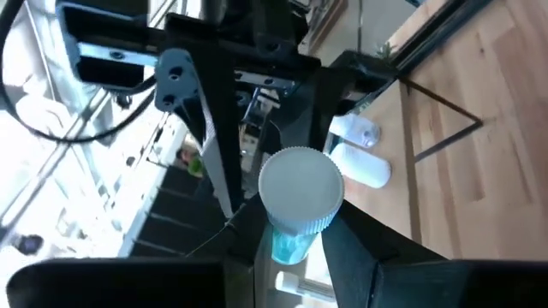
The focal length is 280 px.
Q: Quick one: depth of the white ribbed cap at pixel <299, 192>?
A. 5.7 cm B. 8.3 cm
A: B
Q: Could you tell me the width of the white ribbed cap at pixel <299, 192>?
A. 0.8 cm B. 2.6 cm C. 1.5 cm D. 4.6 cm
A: B
